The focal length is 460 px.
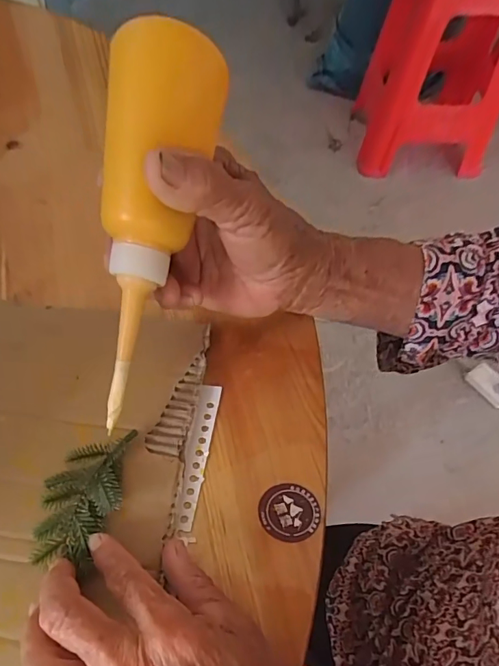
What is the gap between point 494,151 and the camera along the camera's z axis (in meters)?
1.654

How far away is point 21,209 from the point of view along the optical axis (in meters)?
0.397

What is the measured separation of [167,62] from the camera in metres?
0.249

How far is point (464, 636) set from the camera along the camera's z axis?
27.0 centimetres

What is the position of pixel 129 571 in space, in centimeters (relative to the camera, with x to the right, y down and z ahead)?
(-5.5, 11.0, 18.1)

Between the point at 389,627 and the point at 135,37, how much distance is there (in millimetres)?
421

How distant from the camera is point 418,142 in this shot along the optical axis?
149.3 centimetres

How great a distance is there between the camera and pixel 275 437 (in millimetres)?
273

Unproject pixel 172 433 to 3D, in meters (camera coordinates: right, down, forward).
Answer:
(-0.048, 0.065, 0.267)

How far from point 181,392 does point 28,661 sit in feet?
0.562

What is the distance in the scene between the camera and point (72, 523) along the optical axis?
0.216 metres

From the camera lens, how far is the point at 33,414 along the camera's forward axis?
0.264 m

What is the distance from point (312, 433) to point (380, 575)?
0.673 feet

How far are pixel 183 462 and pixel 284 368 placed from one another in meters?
0.093

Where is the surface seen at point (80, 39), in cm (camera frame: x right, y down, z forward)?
(-17.7, -26.6, 54.9)

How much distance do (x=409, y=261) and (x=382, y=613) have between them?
285 millimetres

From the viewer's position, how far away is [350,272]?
1.009 feet

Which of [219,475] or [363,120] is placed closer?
[219,475]

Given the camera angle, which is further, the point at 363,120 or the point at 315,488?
the point at 363,120

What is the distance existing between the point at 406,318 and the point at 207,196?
169 mm
